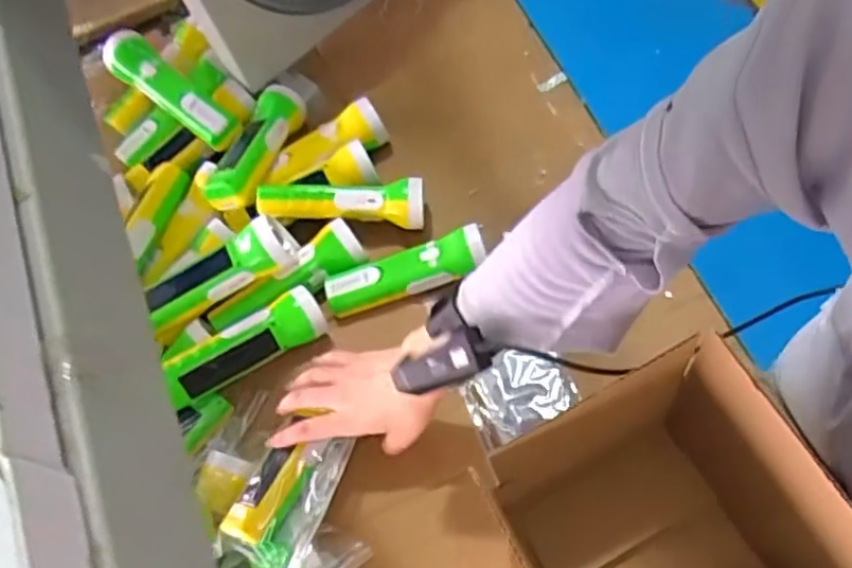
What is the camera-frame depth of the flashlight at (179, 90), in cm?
74.9
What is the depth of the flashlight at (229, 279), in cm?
65.8
